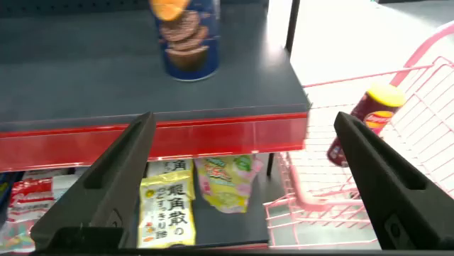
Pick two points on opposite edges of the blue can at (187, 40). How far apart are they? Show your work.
True size ~ 5.6 cm
Endpoints: (159, 40), (218, 40)
Size in pixels = 218 - 159 = 59 px
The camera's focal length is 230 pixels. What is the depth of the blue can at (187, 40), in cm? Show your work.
Distance from the camera = focal length * true size / size in pixels = 230 * 5.6 / 59 = 21.8 cm
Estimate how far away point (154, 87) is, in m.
0.242
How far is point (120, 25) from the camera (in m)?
0.361
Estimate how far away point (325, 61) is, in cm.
183.4
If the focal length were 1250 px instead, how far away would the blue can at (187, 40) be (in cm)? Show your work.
Distance from the camera = focal length * true size / size in pixels = 1250 * 5.6 / 59 = 118.6 cm
